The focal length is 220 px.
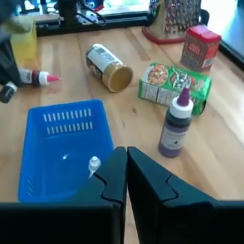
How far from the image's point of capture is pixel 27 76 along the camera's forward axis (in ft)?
1.431

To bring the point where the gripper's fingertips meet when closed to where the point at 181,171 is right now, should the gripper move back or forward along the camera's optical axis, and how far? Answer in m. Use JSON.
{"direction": "forward", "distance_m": 0.214}

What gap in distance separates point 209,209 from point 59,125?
33.6 cm

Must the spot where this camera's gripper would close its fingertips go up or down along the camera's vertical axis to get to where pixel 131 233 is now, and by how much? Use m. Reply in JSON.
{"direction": "down", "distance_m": 0.115}

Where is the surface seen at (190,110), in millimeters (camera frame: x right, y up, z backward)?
(84, 15, -280)

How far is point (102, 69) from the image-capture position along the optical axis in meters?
0.427

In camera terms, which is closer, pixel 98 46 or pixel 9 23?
pixel 98 46

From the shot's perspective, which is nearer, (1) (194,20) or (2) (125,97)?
(2) (125,97)

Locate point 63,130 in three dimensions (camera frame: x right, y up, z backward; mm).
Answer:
(-96, -14, -359)

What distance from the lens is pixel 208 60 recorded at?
19.11 inches

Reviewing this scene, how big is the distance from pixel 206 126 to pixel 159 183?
34.7 centimetres

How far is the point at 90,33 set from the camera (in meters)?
0.651

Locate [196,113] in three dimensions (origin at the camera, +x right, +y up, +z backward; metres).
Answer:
(0.133, 0.015, -0.404)

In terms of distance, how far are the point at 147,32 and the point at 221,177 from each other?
0.459 metres

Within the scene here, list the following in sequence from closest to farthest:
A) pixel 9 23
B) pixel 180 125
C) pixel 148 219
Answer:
pixel 148 219, pixel 180 125, pixel 9 23

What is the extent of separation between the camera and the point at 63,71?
502 millimetres

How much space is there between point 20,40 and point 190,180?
1.551 ft

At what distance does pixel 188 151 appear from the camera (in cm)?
35.0

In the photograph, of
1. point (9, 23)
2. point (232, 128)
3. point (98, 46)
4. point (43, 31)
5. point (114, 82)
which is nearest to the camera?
point (232, 128)

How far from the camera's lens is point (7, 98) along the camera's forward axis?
31.8cm

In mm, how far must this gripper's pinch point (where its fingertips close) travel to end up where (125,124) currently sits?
279

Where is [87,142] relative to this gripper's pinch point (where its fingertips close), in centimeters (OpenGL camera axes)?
(-6.1, -1.6, -24.5)

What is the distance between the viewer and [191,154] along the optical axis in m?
0.346

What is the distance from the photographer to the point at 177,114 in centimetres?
28.3

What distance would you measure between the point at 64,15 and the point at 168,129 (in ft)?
1.666

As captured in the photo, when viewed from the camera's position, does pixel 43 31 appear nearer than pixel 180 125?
No

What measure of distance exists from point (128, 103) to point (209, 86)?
0.494 ft
